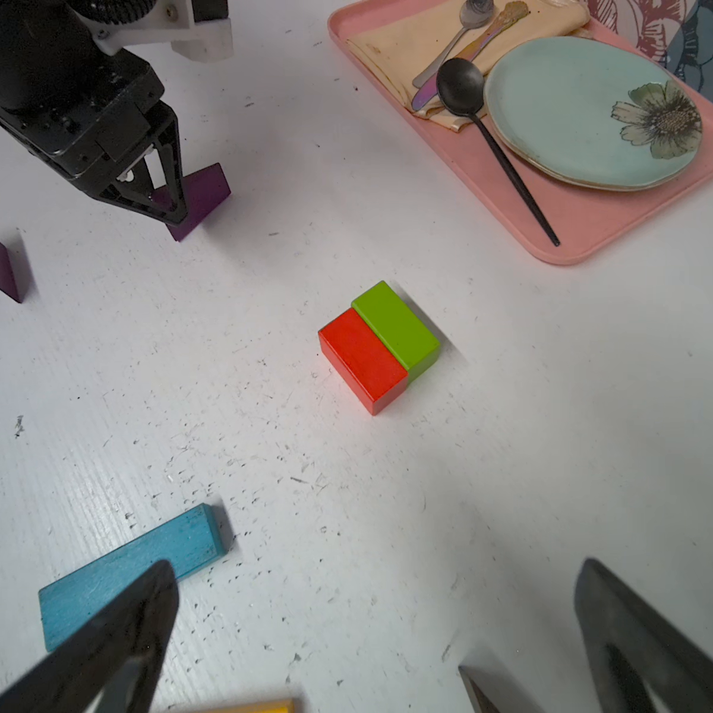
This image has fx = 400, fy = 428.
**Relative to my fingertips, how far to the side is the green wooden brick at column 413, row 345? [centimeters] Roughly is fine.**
Approximately 2 centimeters right.

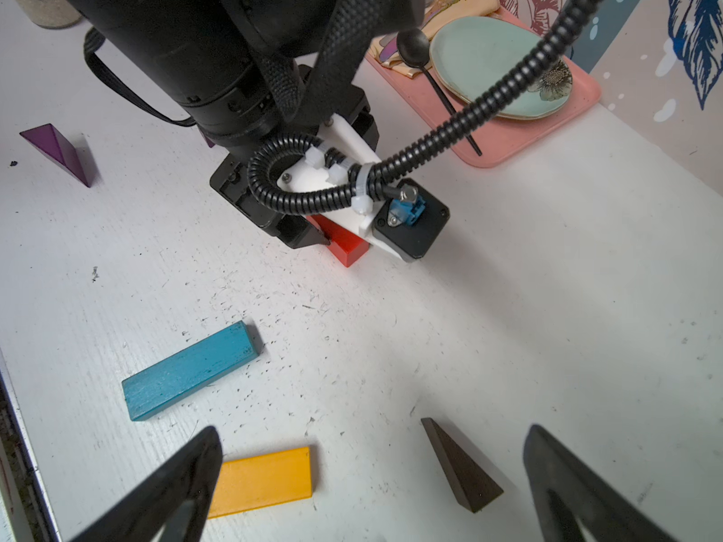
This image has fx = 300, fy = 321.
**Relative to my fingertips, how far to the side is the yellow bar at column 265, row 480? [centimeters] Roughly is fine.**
Approximately 7 centimeters left.

